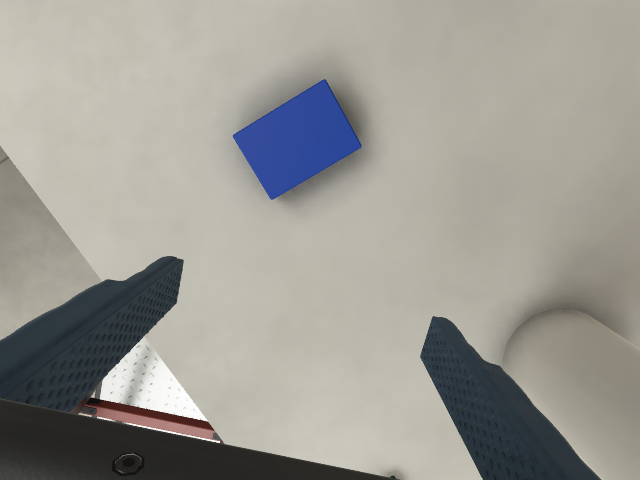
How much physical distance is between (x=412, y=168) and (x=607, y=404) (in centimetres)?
25.9

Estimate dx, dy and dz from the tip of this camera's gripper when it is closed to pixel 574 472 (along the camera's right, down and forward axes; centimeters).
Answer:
(7.4, 2.5, -10.1)

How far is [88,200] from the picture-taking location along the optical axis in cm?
41.4

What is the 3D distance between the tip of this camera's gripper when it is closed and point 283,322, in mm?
245

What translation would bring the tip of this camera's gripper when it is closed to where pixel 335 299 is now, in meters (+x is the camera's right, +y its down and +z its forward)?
(0.025, 0.029, 0.231)

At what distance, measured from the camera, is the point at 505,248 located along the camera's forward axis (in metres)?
0.427

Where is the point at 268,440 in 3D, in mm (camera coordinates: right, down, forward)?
(-61, 236, 470)

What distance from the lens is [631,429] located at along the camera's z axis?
0.287 metres

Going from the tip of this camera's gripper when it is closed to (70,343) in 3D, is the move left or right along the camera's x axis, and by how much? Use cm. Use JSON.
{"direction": "left", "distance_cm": 6.0}

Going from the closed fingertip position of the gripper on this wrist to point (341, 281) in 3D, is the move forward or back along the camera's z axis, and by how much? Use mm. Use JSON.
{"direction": "forward", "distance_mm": 227}

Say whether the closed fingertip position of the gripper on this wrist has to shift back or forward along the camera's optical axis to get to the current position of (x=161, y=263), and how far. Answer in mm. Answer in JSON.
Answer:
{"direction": "back", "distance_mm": 21}

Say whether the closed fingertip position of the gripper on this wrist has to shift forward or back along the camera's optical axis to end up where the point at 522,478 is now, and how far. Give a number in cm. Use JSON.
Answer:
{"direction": "back", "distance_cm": 9.4}

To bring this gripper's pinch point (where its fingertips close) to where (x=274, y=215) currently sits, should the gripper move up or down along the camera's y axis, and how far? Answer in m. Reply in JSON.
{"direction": "up", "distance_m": 0.061}

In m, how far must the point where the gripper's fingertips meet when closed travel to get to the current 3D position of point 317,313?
0.239

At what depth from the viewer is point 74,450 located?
0.063 m

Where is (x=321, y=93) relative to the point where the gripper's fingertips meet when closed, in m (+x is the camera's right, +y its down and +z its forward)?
(0.009, -0.168, 0.156)

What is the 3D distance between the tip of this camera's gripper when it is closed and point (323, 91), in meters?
0.231

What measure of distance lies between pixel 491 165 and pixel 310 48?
21.6 centimetres

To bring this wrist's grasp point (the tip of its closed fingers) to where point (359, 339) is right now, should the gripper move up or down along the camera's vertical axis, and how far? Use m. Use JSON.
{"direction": "down", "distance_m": 0.076}

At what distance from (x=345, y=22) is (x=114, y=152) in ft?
0.862
